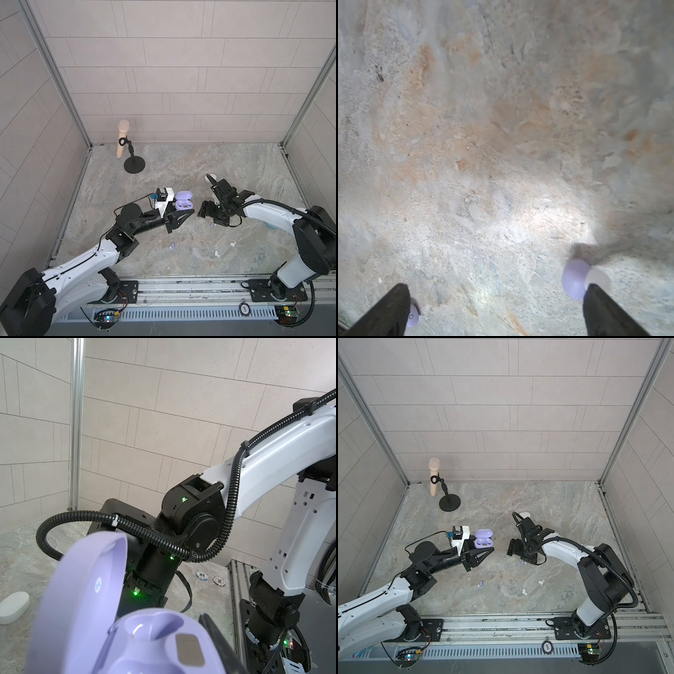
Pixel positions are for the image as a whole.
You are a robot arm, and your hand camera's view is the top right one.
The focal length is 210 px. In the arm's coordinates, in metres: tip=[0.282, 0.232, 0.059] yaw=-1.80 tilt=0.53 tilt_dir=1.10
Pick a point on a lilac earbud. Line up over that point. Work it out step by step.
Lilac earbud: at (575, 279)
Where the gripper would land: (526, 239)
Error right in the picture ≈ 0.031 m
Error up in the picture ≈ -0.007 m
Picture right, in the arm's axes = (cos(yaw), sin(yaw)) = (cos(-1.80), sin(-1.80)) = (-0.227, -0.974)
Picture up, in the arm's axes = (-sin(yaw), cos(yaw)) = (0.974, -0.227)
Move = error right * picture right + error up * picture up = 0.031 * (-0.227, -0.974) + (-0.007) * (0.974, -0.227) = (-0.014, -0.029) m
Target = tip + move = (0.282, 0.232) + (-0.014, -0.029) = (0.268, 0.203) m
Distance to move = sqrt((-0.014)^2 + (-0.029)^2) = 0.032 m
Already lined up (within 0.02 m)? 0.032 >= 0.02, so no
